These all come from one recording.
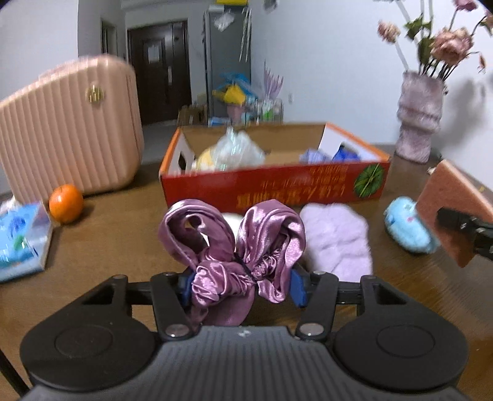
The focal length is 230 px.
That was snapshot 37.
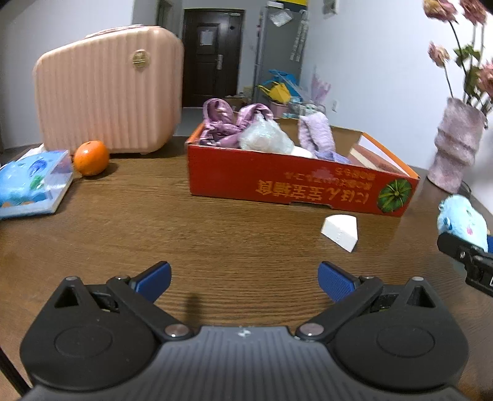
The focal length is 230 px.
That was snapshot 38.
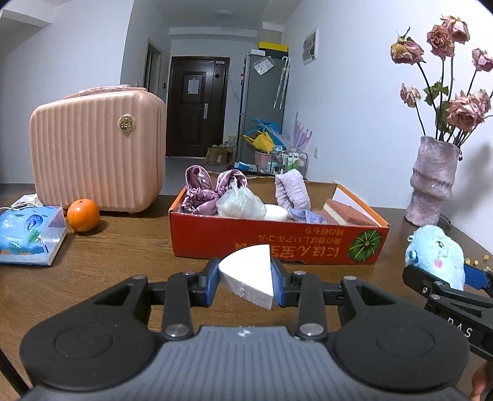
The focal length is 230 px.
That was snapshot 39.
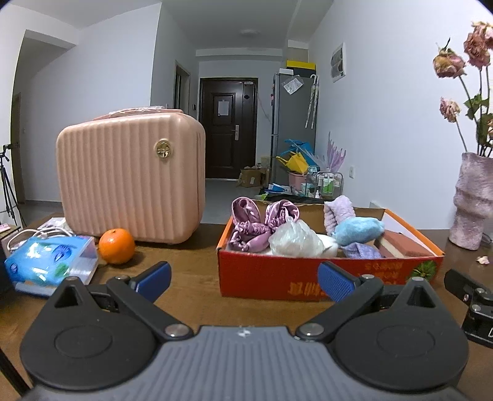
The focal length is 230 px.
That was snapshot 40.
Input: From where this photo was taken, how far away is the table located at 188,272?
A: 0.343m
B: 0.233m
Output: A
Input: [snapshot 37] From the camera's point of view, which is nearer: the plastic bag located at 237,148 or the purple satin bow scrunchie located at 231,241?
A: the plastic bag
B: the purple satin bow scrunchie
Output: B
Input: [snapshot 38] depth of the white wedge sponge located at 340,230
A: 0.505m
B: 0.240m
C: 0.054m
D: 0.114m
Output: B
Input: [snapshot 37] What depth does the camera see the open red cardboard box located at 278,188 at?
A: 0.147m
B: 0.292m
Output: B
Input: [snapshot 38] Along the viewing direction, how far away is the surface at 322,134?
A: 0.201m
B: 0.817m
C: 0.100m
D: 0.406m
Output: D
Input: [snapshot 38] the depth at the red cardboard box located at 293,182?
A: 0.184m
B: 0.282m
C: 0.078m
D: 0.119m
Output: B
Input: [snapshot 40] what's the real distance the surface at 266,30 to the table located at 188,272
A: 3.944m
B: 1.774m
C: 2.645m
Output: A
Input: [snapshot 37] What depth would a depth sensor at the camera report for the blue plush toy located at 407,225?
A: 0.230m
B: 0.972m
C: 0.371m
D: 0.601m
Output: A
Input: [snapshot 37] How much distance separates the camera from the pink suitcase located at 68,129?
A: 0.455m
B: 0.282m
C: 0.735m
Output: B
